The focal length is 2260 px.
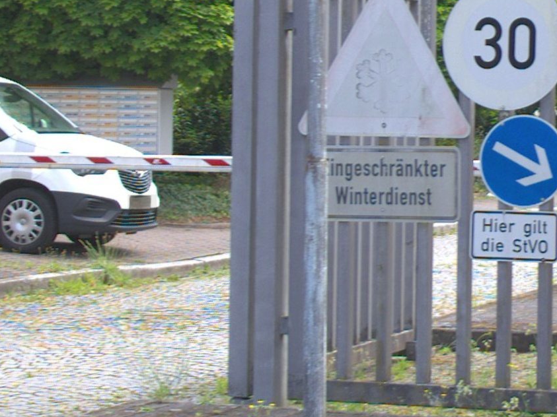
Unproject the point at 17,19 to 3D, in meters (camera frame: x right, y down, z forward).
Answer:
(-3.13, -2.25, 27.29)

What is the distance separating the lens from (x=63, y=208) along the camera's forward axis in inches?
877

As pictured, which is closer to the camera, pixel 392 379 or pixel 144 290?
pixel 392 379

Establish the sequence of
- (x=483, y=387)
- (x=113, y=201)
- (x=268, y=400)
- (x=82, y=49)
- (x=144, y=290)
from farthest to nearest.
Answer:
(x=82, y=49) → (x=113, y=201) → (x=144, y=290) → (x=483, y=387) → (x=268, y=400)

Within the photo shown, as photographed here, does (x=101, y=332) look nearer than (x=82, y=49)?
Yes

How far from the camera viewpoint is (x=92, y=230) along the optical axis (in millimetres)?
22263

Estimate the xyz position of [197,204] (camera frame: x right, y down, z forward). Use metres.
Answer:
(-1.01, -0.05, 28.45)

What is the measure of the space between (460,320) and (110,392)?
466 cm

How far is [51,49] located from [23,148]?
5.07m

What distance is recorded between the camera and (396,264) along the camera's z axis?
12577 mm

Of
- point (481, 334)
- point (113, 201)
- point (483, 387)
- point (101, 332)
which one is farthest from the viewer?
point (113, 201)

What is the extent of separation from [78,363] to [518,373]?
2696 millimetres

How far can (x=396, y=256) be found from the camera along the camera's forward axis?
12.6 meters

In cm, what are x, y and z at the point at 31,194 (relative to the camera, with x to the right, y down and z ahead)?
(-241, -14, 2232)

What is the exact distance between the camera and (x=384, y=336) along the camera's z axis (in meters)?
12.4

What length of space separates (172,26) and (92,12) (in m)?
0.94

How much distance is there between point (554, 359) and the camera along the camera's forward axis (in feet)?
43.0

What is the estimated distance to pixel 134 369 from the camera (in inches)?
518

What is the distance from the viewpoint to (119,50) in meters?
26.7

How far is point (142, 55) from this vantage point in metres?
26.8

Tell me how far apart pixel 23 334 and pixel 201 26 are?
11075mm

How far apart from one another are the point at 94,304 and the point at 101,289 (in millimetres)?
1637

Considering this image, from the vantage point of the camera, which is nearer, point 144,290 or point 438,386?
point 438,386
